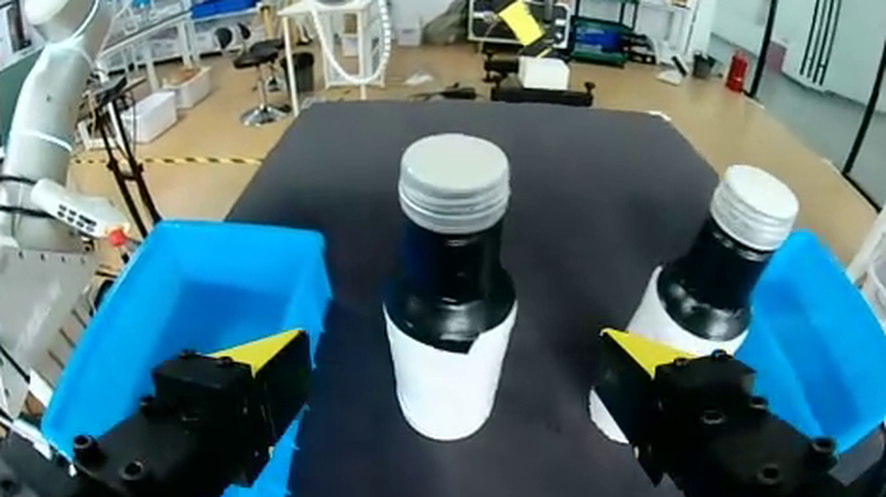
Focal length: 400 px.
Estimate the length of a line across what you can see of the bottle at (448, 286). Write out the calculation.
Physical size ≈ 5.4 cm
Edges: (389, 286), (513, 286)
Size in the image = 513 - 389 = 124 px
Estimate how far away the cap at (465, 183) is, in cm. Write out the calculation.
Physical size ≈ 3.7 cm
Edges: (400, 183), (509, 183)
Size in the image = 509 - 400 = 109 px
Distance = focal length * physical size / size in the image = 400 * 3.7 / 109 = 13.6 cm
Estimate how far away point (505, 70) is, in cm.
285.0
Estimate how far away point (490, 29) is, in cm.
340.1
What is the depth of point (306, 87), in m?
2.648
